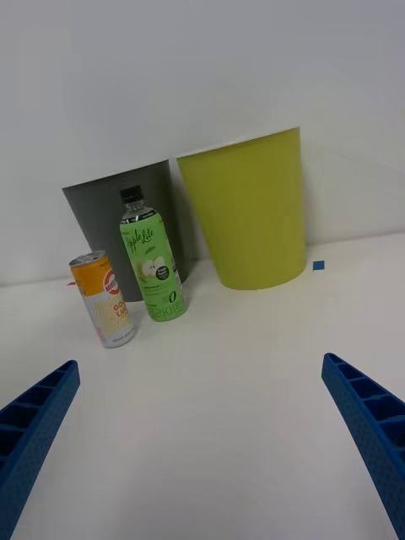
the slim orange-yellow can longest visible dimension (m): 0.14
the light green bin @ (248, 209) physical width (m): 0.17
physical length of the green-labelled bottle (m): 0.19
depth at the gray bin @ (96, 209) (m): 0.53
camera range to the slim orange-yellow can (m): 0.45
